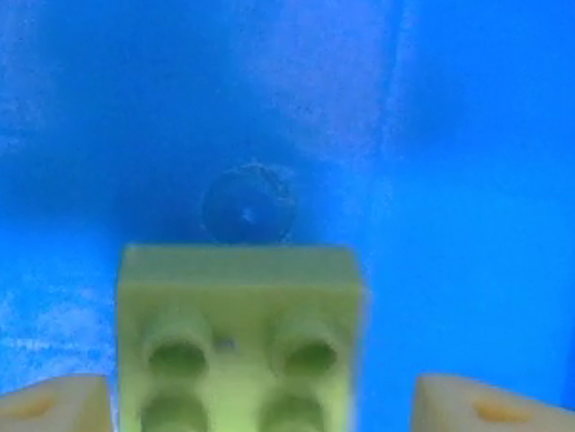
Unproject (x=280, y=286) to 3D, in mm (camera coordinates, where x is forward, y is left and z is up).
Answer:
(104, 1, -9)

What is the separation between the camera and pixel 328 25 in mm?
117

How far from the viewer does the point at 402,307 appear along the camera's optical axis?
5.16 inches

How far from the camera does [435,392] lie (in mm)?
86

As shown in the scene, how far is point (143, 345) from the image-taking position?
0.338 ft

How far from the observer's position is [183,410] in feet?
0.35

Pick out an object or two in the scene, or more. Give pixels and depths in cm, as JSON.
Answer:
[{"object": "lime green lego", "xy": [240, 417], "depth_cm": 10.9}]

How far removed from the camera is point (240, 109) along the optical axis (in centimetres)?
11.8

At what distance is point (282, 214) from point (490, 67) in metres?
0.04

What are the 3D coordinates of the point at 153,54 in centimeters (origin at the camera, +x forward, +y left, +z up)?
(11.3, 2.1, 2.5)

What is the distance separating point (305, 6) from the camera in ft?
0.38

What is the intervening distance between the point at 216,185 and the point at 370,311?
0.113ft

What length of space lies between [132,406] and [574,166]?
0.08m

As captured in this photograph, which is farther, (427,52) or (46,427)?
(427,52)

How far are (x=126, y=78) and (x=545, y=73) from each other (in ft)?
0.23

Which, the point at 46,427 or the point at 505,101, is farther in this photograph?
the point at 505,101

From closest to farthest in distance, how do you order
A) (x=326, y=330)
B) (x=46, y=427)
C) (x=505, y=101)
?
1. (x=46, y=427)
2. (x=326, y=330)
3. (x=505, y=101)

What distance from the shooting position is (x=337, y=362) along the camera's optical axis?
0.10 metres
